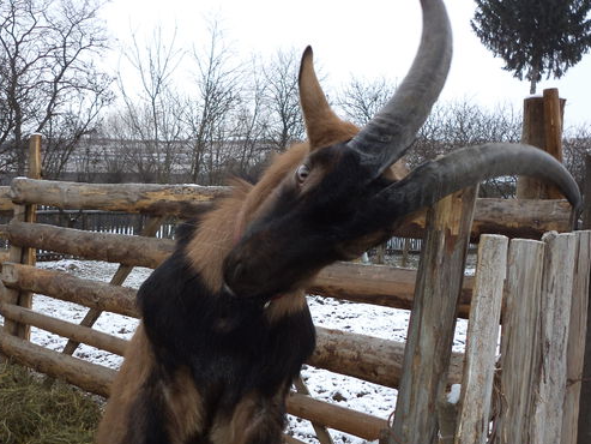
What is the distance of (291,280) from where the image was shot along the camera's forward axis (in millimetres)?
1938

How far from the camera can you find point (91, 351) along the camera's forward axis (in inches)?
295

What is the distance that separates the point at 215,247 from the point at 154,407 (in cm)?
77

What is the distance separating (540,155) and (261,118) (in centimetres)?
1535

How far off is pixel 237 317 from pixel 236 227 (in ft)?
1.16

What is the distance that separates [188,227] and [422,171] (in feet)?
4.08

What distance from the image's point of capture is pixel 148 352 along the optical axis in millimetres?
2626

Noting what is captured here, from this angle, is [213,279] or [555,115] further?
[555,115]

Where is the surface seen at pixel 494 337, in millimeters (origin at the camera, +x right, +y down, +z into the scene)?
(640, 374, 1917)

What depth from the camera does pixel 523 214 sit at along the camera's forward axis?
2.97 meters

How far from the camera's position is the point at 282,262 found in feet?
6.13

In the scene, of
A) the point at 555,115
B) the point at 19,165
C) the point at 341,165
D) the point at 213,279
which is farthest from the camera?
the point at 19,165

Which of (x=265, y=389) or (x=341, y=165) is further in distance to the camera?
(x=265, y=389)

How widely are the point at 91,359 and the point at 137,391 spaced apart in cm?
498

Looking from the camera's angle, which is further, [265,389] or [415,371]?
[265,389]

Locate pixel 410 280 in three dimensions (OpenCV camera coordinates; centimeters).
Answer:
(61, 31, 314)

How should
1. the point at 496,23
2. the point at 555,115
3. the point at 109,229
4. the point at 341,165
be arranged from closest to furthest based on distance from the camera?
the point at 341,165 < the point at 555,115 < the point at 109,229 < the point at 496,23

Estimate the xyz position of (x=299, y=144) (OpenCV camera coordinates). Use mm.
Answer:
(13, -325, 2488)

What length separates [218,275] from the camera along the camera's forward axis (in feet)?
7.52

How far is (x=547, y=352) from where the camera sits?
2.19 metres

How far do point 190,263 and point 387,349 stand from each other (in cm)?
133

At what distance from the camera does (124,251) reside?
449 centimetres

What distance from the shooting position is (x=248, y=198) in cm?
237
